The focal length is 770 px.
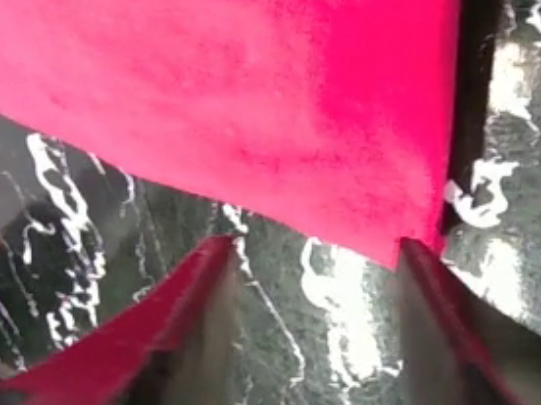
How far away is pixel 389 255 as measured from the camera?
0.189 metres

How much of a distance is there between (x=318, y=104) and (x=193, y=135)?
41mm

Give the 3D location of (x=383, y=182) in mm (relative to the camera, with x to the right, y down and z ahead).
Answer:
(26, -5, 174)

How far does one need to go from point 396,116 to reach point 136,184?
5.31 inches

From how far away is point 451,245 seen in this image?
19.5 centimetres

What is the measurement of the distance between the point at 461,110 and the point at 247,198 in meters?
0.061

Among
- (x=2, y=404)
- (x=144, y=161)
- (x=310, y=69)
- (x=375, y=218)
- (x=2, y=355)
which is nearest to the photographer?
(x=2, y=404)

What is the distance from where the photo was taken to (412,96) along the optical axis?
15.6 cm

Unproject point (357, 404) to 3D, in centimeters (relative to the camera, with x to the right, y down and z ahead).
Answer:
(3.0, 6.9, 26.6)

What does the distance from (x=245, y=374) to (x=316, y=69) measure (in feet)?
0.559

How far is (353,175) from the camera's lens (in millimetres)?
177

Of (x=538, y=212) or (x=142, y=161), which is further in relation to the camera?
(x=142, y=161)

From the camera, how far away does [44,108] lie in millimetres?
236

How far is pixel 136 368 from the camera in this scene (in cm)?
8.6

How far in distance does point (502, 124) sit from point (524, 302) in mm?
51

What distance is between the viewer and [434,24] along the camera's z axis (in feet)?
0.474

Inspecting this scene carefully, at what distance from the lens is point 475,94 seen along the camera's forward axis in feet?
0.540

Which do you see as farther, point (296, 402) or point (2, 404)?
point (296, 402)

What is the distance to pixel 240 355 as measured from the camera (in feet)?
0.976

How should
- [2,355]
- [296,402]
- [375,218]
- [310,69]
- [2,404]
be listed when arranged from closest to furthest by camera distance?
[2,404] → [310,69] → [375,218] → [296,402] → [2,355]

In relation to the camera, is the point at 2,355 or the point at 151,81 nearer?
the point at 151,81

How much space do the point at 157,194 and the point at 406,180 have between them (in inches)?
4.70

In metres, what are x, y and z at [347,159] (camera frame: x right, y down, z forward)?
(0.018, -0.010, 0.174)
